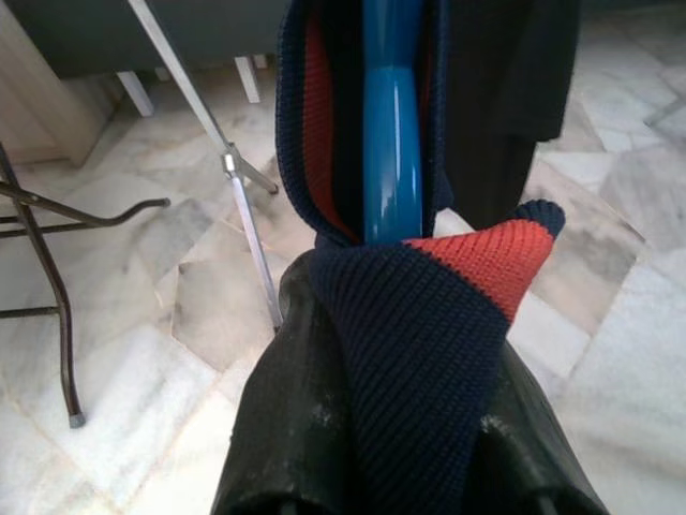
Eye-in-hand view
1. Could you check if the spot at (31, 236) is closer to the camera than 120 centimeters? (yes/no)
yes
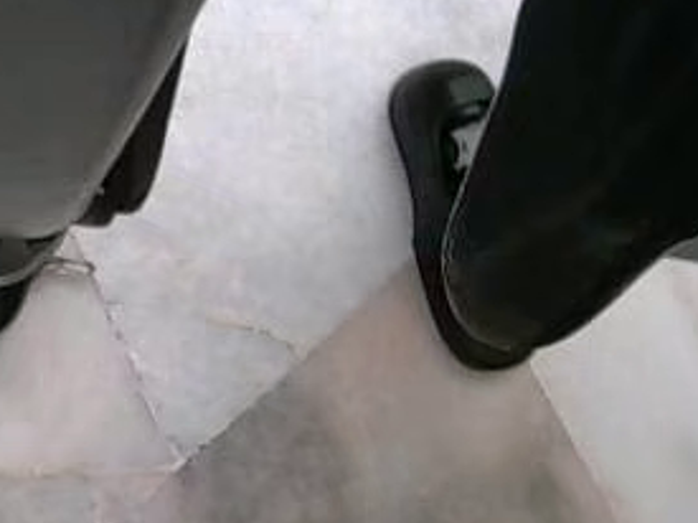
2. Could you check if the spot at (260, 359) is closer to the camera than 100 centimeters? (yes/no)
yes
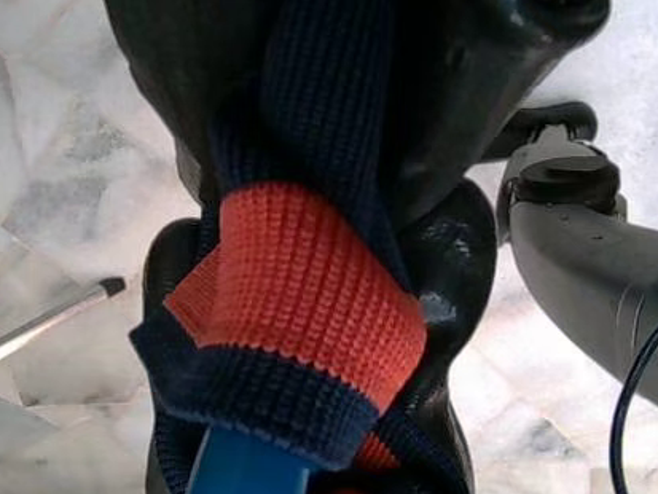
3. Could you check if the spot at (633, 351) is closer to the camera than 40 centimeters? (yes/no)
yes
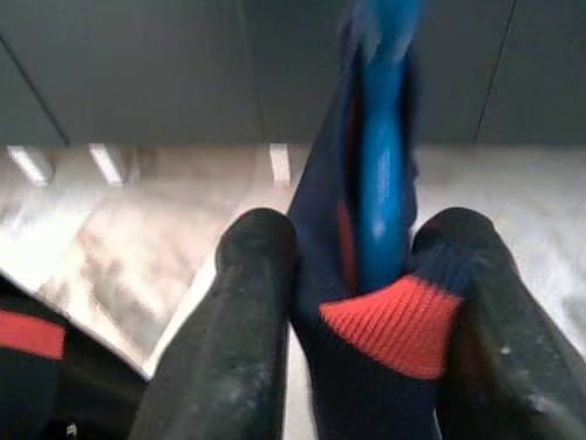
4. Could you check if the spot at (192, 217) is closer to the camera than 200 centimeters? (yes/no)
yes
